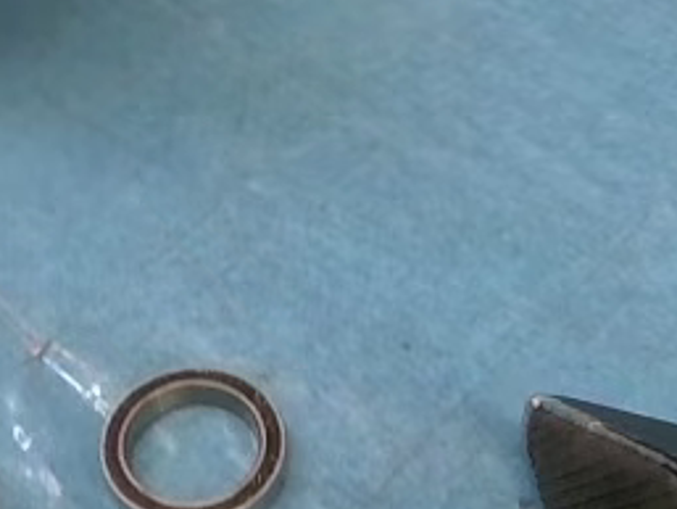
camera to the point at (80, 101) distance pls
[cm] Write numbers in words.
Sixteen centimetres.
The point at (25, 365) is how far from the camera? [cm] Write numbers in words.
Twelve centimetres.
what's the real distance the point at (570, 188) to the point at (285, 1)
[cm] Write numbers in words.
Six centimetres.
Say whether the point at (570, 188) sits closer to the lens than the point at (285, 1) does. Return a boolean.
True
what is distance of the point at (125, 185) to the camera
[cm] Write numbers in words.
Fourteen centimetres.
